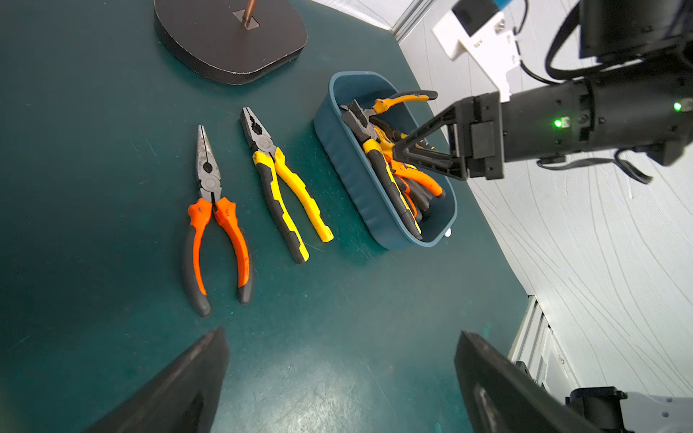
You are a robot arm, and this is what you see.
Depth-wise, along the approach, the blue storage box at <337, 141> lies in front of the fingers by 250 mm.
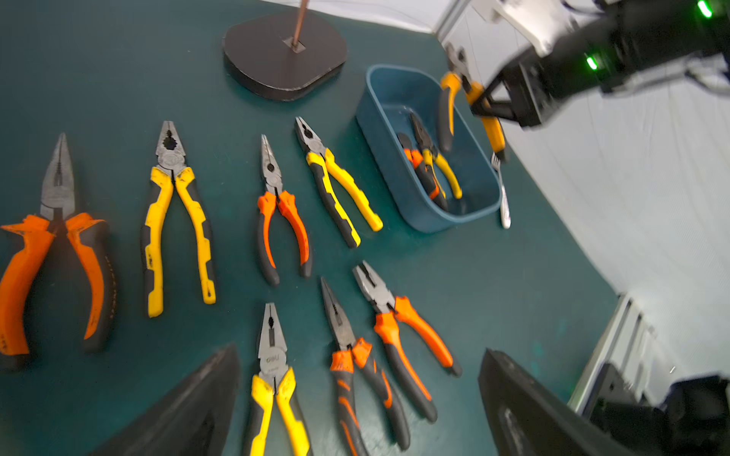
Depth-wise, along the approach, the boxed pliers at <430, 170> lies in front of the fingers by 337 mm.
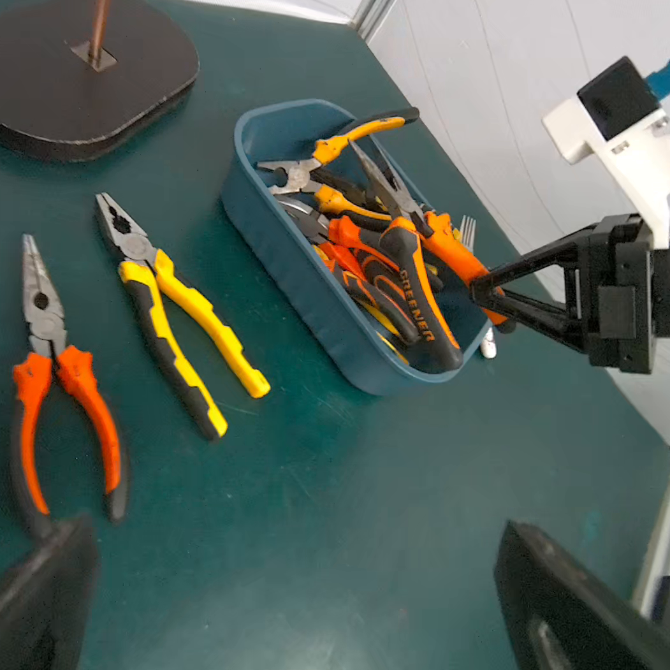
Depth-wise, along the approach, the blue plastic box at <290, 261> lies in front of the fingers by 234 mm.
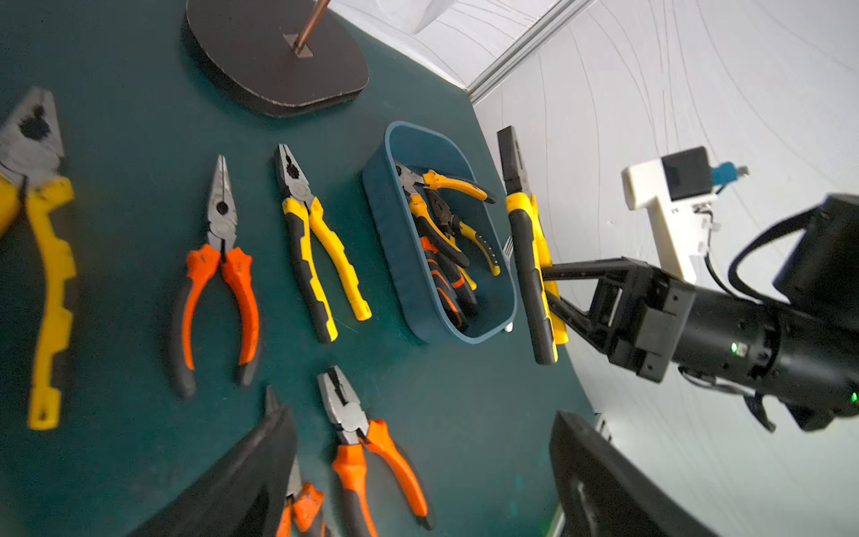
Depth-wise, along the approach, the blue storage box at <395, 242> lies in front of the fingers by 230 mm.
